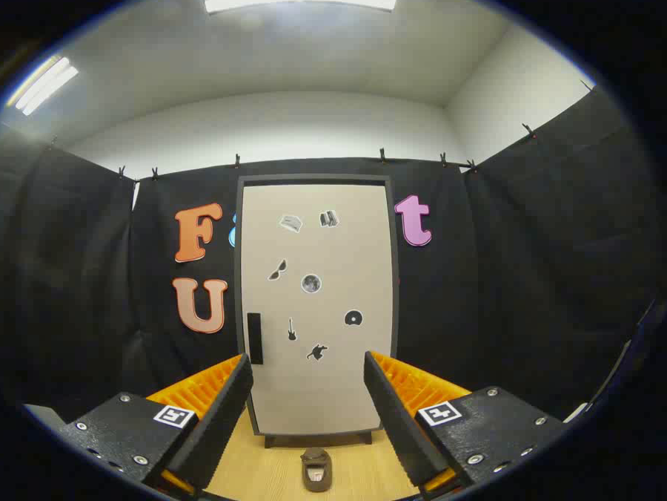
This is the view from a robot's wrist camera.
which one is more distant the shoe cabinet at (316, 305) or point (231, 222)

The farther one is point (231, 222).

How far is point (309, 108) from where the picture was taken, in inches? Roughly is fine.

It's 71 in away.

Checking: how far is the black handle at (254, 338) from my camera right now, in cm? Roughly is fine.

Somewhere near 46 cm.

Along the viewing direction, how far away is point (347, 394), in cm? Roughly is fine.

About 48 cm.

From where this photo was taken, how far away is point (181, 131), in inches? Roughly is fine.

Point (181, 131) sits about 64 in away.

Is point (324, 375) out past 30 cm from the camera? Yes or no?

yes

